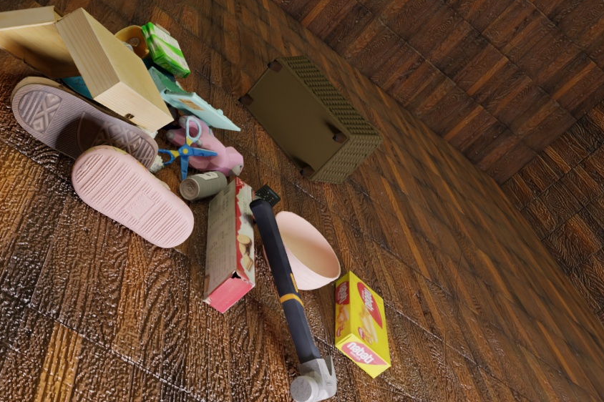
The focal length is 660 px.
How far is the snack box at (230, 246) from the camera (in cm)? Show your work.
Edge pixels: (232, 179), (226, 310)
Real size across the line of sight ≈ 20.9 cm
Size in pixels = √((232 - 226)² + (310 - 179)²) = 131 px
Distance = focal length × real size / size in pixels = 660 × 20.9 / 131 = 105.3 cm
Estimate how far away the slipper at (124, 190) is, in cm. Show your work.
Edge pixels: (76, 160), (193, 230)
Real size across the line of sight ≈ 19.8 cm
Size in pixels = √((193 - 76)² + (230 - 160)²) = 136 px
Distance = focal length × real size / size in pixels = 660 × 19.8 / 136 = 96.1 cm
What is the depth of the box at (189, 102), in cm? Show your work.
Edge pixels: (148, 71), (239, 131)
Real size across the line of sight ≈ 21.0 cm
Size in pixels = √((239 - 148)² + (131 - 71)²) = 109 px
Distance = focal length × real size / size in pixels = 660 × 21.0 / 109 = 127.2 cm
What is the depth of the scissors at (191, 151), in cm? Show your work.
Edge pixels: (158, 152), (199, 122)
Real size across the line of sight ≈ 9.1 cm
Size in pixels = √((199 - 158)² + (152 - 122)²) = 51 px
Distance = focal length × real size / size in pixels = 660 × 9.1 / 51 = 117.8 cm
